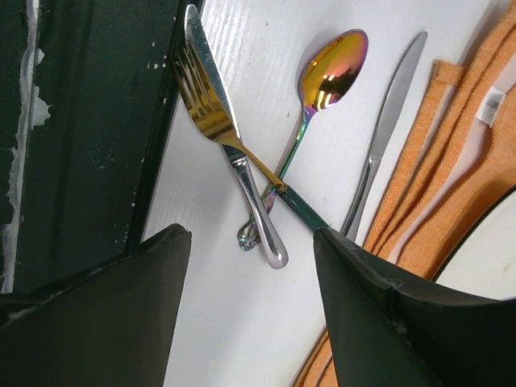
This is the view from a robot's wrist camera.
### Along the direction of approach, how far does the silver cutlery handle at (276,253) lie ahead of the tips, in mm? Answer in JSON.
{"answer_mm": 41}

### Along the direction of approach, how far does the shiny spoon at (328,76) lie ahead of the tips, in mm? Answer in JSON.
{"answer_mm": 93}

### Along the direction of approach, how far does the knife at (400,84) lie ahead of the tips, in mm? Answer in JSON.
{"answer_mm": 121}

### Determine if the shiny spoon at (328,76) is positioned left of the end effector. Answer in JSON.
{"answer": false}

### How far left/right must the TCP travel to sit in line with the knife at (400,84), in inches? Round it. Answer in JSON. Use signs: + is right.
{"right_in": 4}

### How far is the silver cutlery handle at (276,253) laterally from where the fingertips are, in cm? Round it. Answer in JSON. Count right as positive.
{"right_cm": 2}

